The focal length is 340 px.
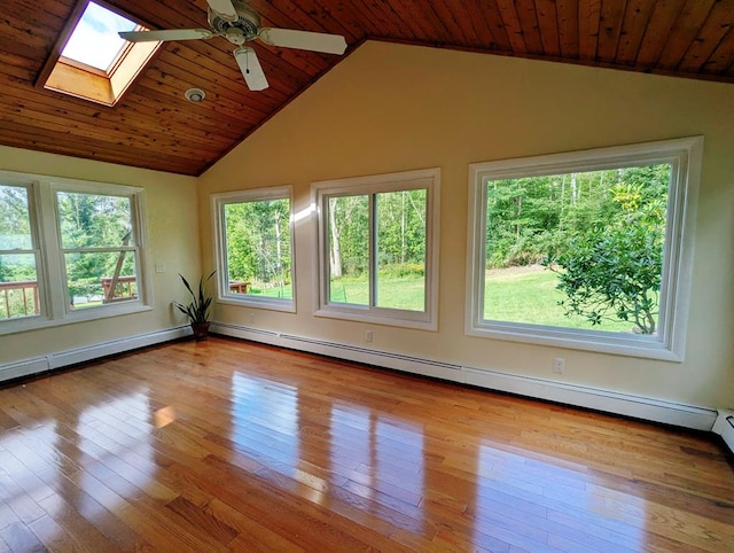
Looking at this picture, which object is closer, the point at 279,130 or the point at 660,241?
the point at 660,241

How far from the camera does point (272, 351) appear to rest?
432 centimetres

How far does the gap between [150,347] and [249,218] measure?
215 centimetres

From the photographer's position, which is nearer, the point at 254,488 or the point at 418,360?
the point at 254,488

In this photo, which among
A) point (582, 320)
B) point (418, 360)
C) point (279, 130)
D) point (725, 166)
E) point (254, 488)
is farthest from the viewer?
point (279, 130)

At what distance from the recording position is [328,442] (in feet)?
7.67

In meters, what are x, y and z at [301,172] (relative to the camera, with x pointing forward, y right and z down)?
(4.06, -0.79, -1.24)

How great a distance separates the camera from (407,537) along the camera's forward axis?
62.4 inches

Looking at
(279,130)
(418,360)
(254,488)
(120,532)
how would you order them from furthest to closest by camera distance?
(279,130) → (418,360) → (254,488) → (120,532)

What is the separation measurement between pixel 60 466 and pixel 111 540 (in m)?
0.88

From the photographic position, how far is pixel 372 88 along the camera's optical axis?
3482 mm

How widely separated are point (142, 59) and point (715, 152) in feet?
14.5

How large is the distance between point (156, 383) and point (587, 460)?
12.0 ft

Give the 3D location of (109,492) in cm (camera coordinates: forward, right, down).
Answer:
(187, -141, 119)

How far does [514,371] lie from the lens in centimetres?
303

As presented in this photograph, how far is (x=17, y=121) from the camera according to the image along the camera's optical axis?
10.0ft

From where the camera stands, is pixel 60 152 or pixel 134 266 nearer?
pixel 60 152

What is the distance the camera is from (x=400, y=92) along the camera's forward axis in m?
3.32

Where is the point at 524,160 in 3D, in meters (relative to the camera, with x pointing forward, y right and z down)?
(2.83, 1.31, -0.97)

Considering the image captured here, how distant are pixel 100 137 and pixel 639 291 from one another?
5.29m

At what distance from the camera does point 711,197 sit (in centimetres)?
231

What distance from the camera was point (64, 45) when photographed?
2520mm

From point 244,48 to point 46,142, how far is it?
112 inches
